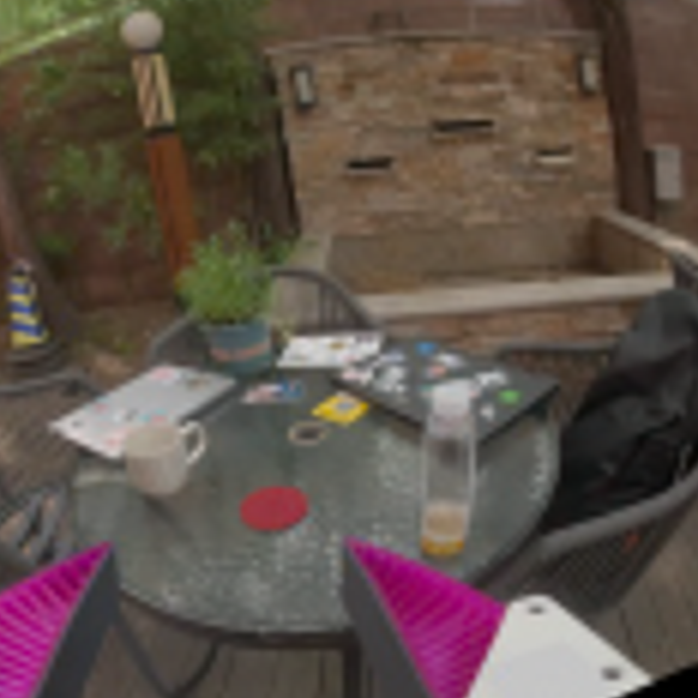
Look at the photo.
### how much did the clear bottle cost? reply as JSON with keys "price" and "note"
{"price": null, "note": "can't tell the price from a photo"}

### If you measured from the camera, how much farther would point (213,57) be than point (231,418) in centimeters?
207.6 centimeters.

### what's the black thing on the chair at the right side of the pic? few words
a black bag or backpack

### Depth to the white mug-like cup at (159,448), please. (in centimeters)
75.7 centimeters.

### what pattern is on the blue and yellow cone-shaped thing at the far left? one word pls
Stripes

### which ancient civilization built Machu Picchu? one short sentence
The Inca built Machu Picchu in the 15th century.

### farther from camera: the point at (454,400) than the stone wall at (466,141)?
No.

